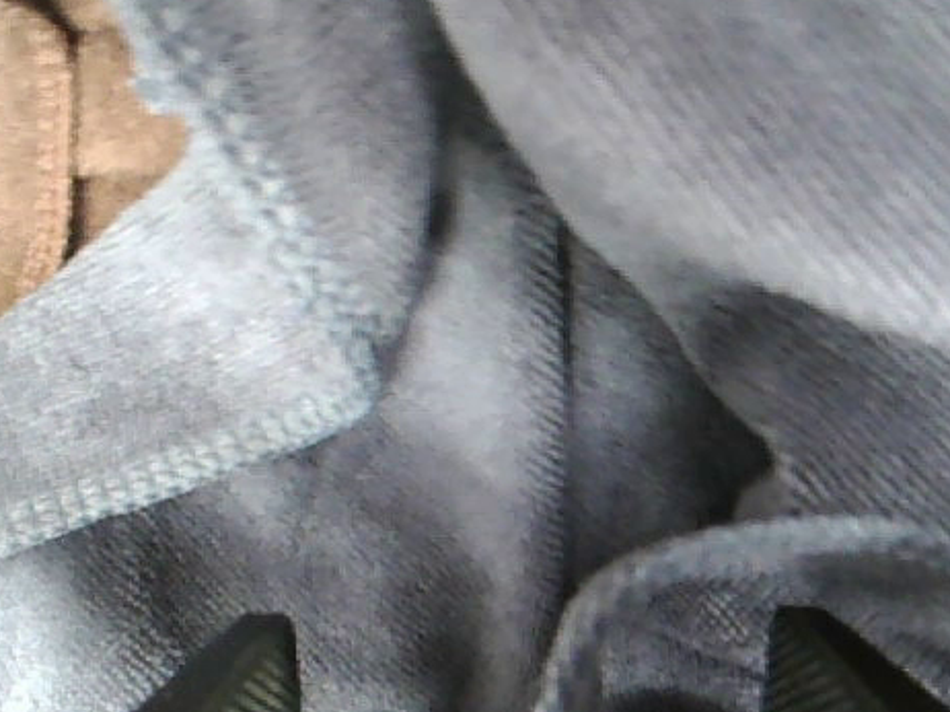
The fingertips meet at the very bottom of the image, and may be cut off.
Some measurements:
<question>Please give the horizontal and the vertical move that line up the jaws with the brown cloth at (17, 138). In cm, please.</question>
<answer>left 7.5 cm, then up 5.7 cm</answer>
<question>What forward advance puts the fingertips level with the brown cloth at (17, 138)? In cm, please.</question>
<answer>5.6 cm</answer>
